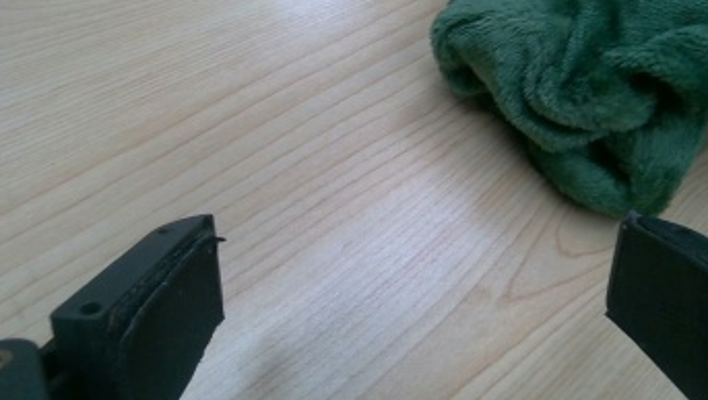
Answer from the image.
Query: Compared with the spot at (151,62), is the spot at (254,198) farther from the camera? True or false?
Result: false
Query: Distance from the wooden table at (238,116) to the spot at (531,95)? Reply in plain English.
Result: approx 11.1 cm
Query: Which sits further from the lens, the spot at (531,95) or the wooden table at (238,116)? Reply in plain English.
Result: Farther: the wooden table at (238,116)
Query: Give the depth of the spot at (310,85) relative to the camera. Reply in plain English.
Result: I'd estimate 19.3 cm.
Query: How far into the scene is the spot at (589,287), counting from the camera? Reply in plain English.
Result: Depth: 15.3 cm.
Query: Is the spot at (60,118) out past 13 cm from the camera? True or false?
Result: true
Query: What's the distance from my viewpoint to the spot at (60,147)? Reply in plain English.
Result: Depth: 17.2 cm.
